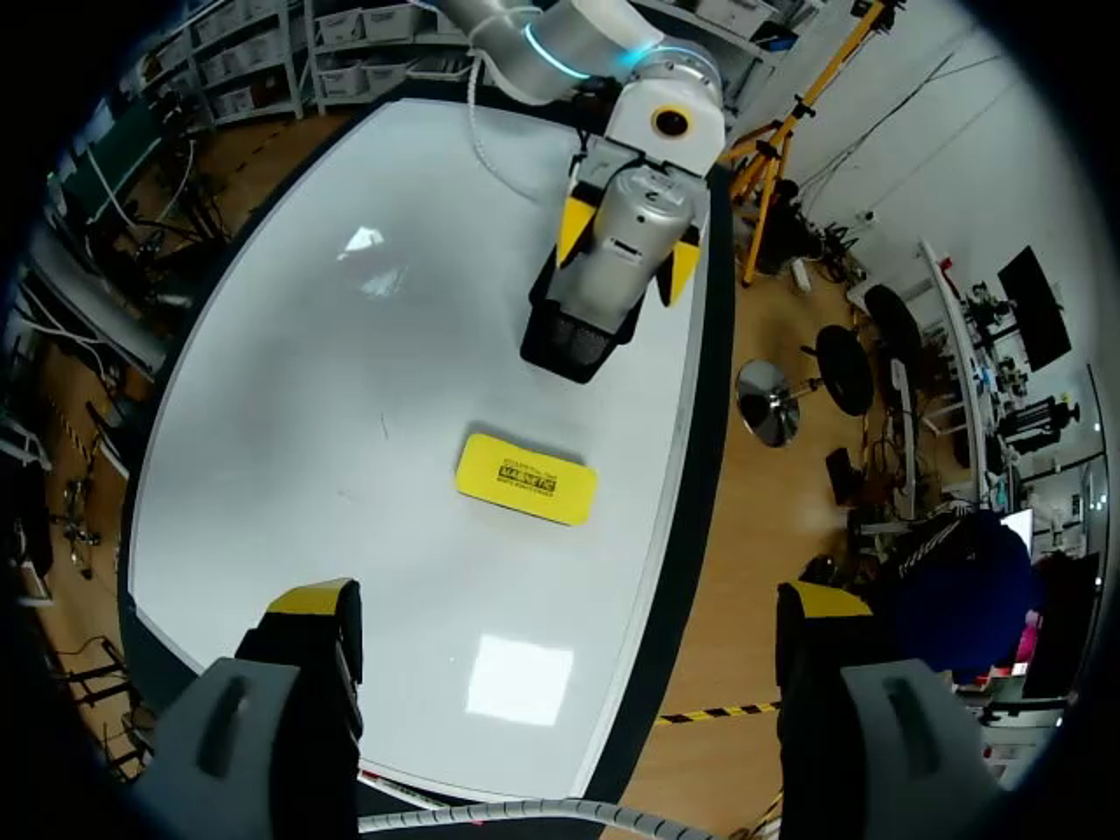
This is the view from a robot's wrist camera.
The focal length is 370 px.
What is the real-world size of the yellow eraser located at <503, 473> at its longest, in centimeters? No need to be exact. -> 11 centimeters
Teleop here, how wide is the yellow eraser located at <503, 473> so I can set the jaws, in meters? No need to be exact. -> 0.05 meters
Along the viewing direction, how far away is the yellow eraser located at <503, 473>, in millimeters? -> 284 millimeters
